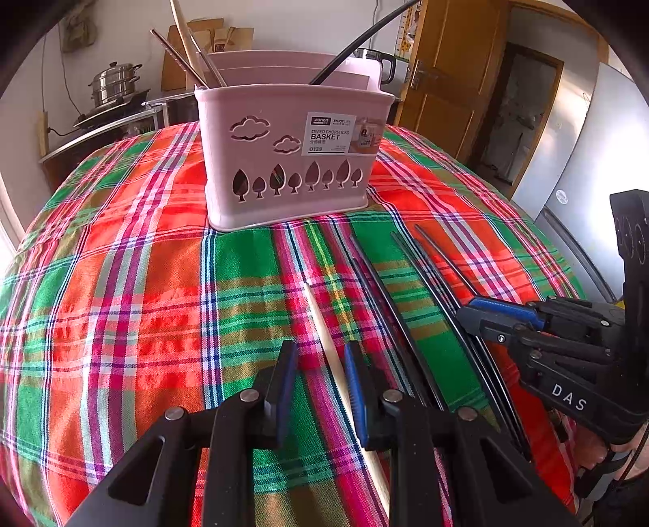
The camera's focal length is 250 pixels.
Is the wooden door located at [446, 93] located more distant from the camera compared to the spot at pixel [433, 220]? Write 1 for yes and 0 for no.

1

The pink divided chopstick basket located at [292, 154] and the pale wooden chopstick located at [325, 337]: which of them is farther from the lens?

pink divided chopstick basket

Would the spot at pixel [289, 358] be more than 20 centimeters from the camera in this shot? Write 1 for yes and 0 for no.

0

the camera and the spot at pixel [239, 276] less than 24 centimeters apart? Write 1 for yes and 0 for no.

1

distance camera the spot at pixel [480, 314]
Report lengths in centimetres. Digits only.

13.4

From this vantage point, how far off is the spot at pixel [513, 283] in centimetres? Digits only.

19.0

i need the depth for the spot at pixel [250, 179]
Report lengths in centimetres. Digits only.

16.2

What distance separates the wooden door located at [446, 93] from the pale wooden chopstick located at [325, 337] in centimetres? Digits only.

159.9

